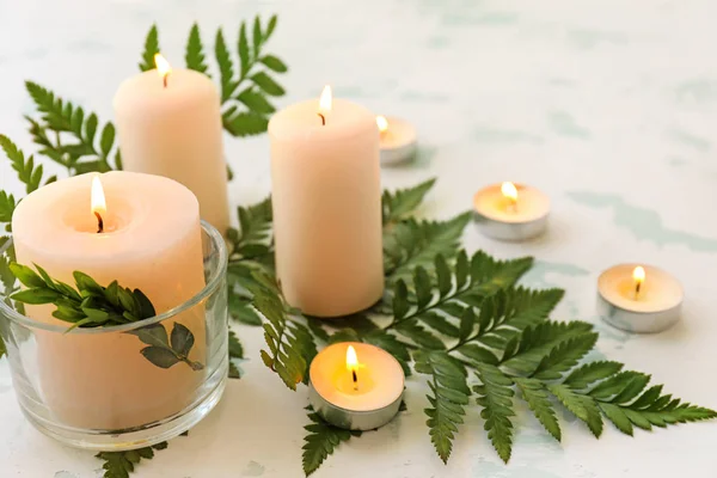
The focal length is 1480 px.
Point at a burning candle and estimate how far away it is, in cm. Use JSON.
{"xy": [132, 257], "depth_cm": 56.0}
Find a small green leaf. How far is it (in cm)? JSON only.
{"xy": [539, 404], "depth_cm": 59.9}
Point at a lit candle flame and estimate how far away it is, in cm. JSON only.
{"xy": [98, 202], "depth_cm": 57.5}
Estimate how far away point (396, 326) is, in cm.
65.3
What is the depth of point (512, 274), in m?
0.679
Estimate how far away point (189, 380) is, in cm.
58.9
